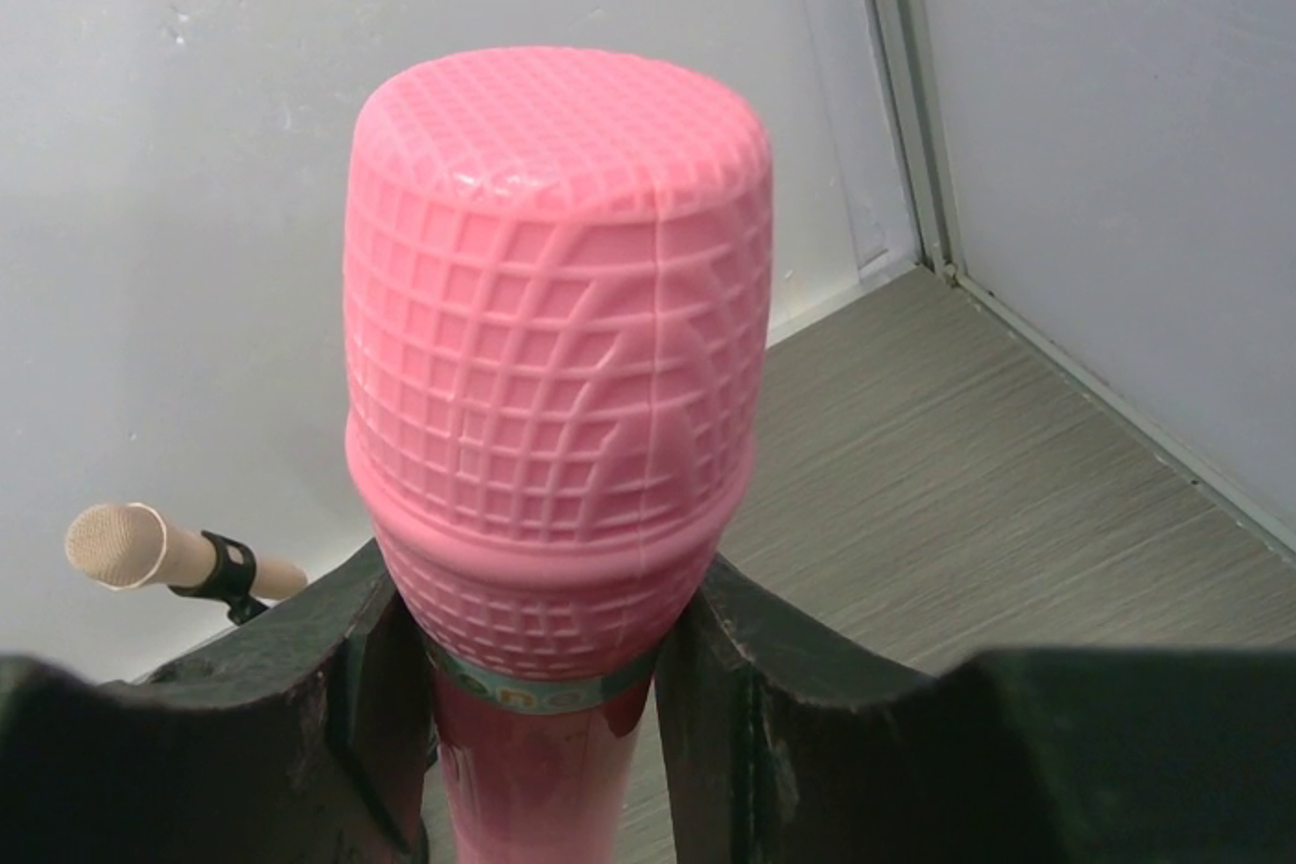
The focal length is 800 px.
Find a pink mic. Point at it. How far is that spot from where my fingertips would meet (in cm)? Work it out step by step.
Where the fingertips would meet: pixel (545, 529), depth ≈ 14.9 cm
Pink mic: pixel (557, 233), depth ≈ 6.0 cm
Ahead = object depth − fingertip depth = 6.0 − 14.9 = -8.9 cm
Right of the fingertips ≈ 0.3 cm
Down from the fingertips ≈ -3.3 cm
Total distance = √(ahead² + right² + down²) = √((-8.9)² + 0.3² + (-3.3)²) = 9.5 cm
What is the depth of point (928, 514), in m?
0.56
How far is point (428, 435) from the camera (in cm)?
7.2
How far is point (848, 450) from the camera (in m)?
0.63
